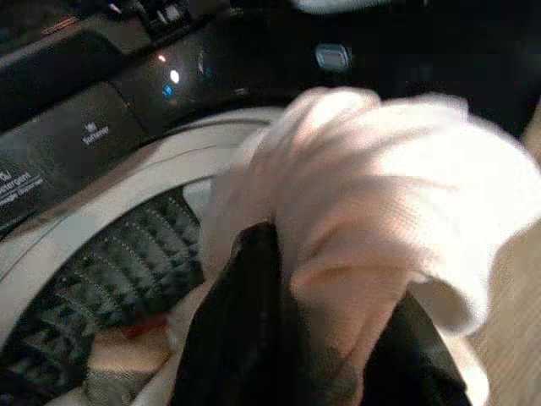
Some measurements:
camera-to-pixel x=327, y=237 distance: 65 millimeters
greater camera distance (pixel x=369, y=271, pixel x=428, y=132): Pixel x=428, y=132
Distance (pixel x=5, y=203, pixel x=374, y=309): 354 millimeters
